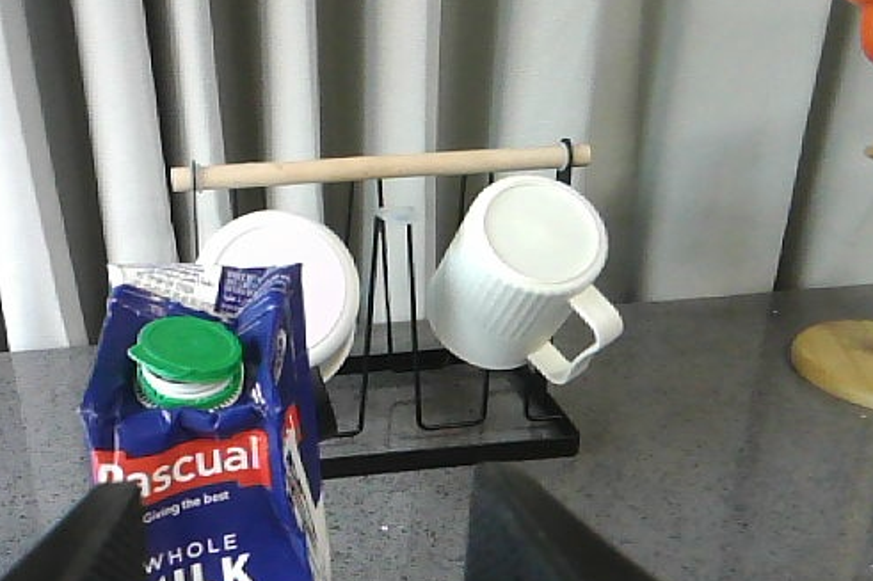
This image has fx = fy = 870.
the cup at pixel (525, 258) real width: 0.10 m
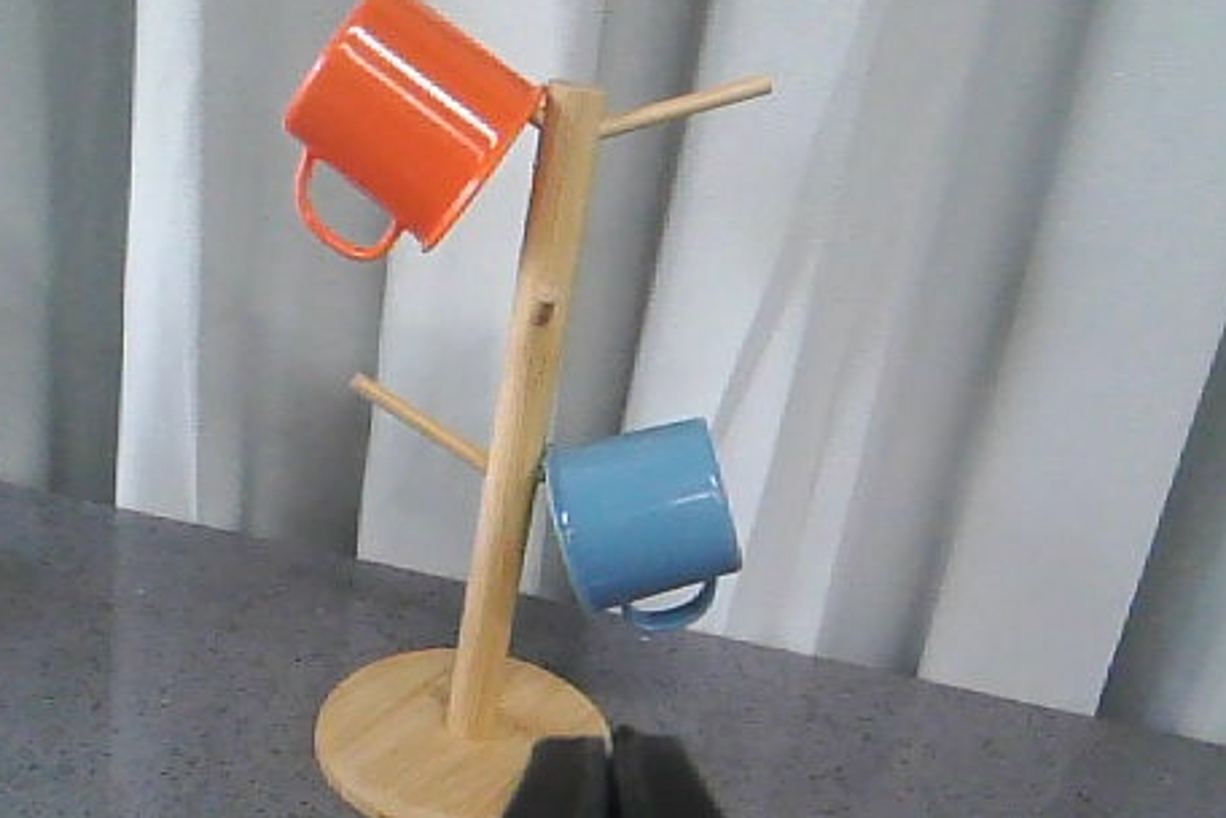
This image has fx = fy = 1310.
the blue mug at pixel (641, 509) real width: 0.07 m
